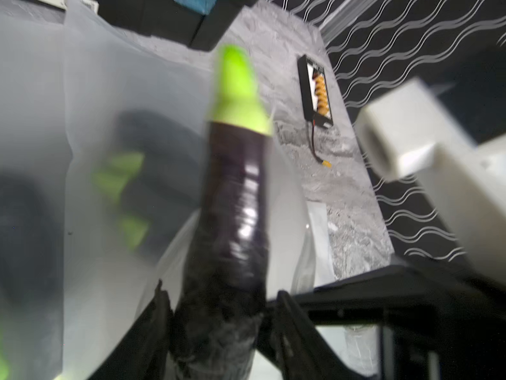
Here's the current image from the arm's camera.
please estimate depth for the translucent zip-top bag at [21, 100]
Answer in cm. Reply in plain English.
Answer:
Measured from the camera, the translucent zip-top bag at [21, 100] is 17.9 cm away.
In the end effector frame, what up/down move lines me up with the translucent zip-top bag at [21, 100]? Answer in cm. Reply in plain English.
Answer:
In the wrist view, the vertical jog that puts the tool tip in line with the translucent zip-top bag at [21, 100] is 6.4 cm up.
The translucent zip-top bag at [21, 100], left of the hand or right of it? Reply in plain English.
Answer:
Relative to the gripper, the translucent zip-top bag at [21, 100] is on the left.
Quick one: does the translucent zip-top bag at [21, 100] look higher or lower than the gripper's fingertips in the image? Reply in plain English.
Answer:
The translucent zip-top bag at [21, 100] is higher in the image.
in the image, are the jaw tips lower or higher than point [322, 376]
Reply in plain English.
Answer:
In the image, the jaw tips appear higher than point [322, 376].
